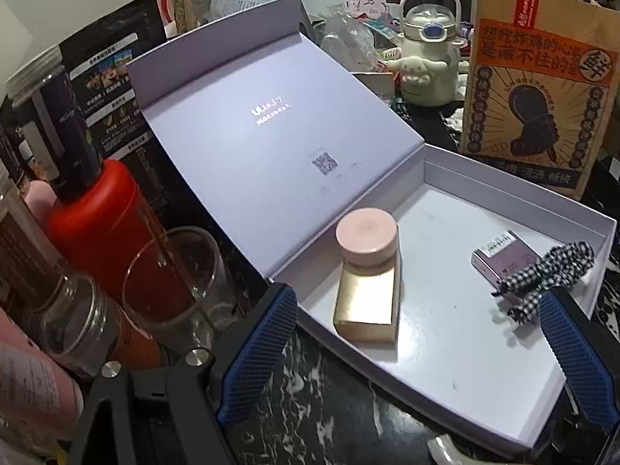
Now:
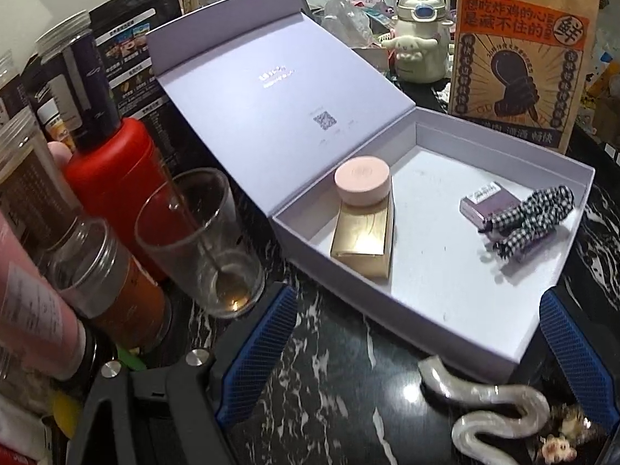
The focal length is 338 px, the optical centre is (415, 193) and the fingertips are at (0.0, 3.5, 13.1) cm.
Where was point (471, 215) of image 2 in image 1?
[484, 270]
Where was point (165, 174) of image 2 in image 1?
[151, 230]
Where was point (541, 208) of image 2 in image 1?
[559, 266]
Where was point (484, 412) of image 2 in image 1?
out of view
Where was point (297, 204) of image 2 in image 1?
[295, 262]
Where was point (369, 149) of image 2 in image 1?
[373, 195]
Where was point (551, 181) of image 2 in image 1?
[569, 231]
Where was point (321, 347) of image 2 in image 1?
[326, 413]
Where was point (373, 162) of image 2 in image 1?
[379, 215]
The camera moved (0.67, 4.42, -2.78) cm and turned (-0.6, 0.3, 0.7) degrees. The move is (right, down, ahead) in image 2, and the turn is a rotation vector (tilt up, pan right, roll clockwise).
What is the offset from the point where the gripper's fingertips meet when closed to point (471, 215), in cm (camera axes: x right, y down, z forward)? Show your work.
Match in image 1: (484, 270)
Lens distortion: small
Without the rotation = (484, 270) rotated by (0.6, -0.3, -0.7) degrees = (483, 265)
Parallax in y = 265 - 215 = 50 px
Pixels from centre = 265 - 193 = 72 px
Depth = (focal length * move down - pixels from centre * move ahead) / parallax = (338 * 4.42 - 72 * (-2.78)) / 50 = (1493.96 - (-200.16)) / 50 = 1694.12 / 50 = 33.9 cm
Right of the camera = (x - centre x) * depth / focal length = (471 - 415) * 33.9 / 338 = 5.6 cm
Down from the camera = (y - centre y) * depth / focal length = (215 - 193) * 33.9 / 338 = 2.2 cm
Offset = (right, down, depth) - fingertips = (5.6, 2.2, 33.9) - (0.0, 3.5, 13.1) = (5.6, -1.3, 20.8) cm
Between the fingers? no
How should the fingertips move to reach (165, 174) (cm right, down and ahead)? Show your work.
Match in image 1: (151, 230)
Lens distortion: too large to triangulate
Depth ≈ 22.3 cm
Right of the camera ≈ -20.6 cm
Down from the camera ≈ -1.6 cm
Offset = (right, down, depth) - fingertips = (-20.6, -1.6, 22.3) - (0.0, 3.5, 13.1) = (-20.6, -5.1, 9.2) cm
Between the fingers? no
